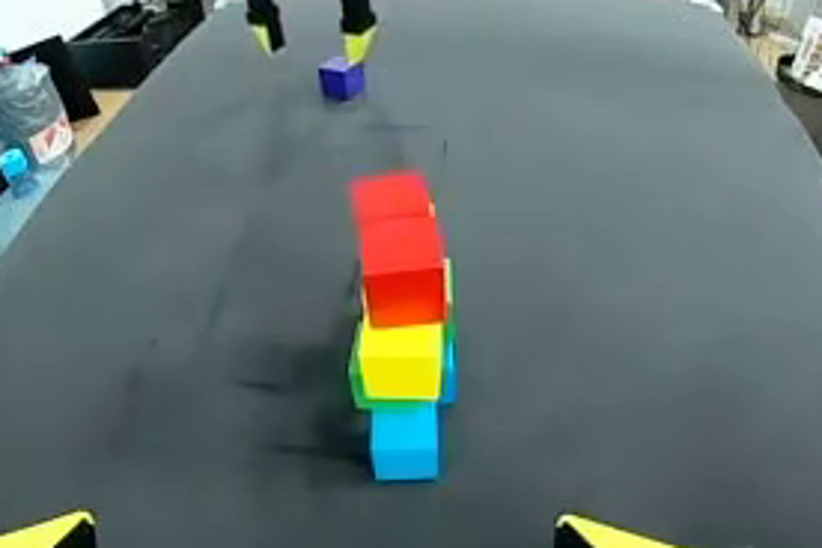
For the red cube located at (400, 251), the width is 2.8 centimetres.
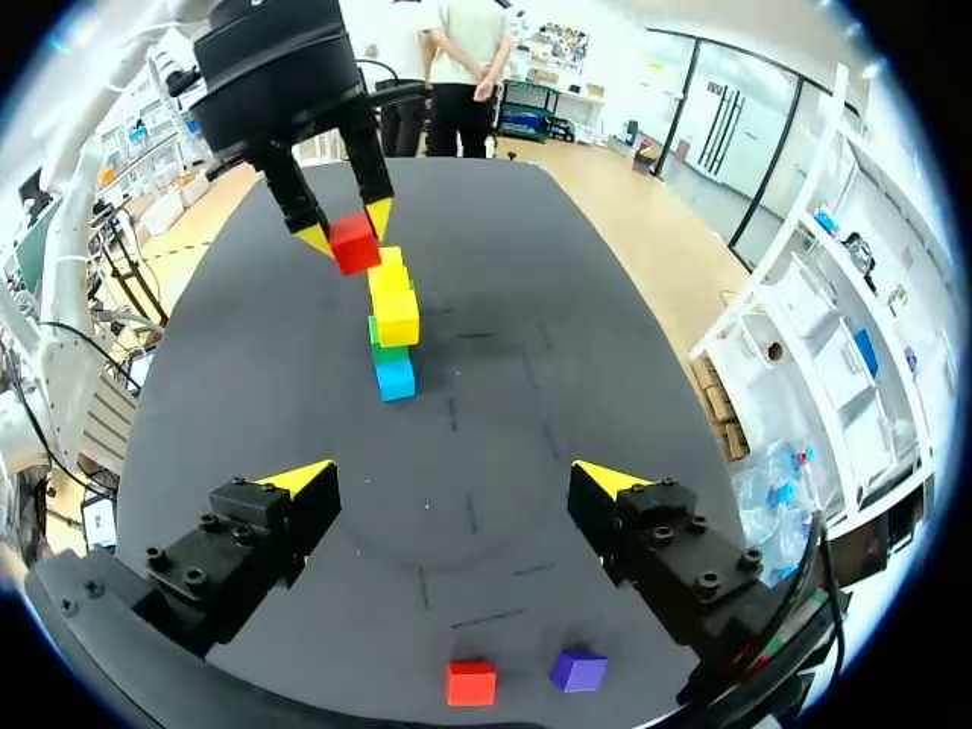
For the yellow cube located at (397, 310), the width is 2.9 centimetres.
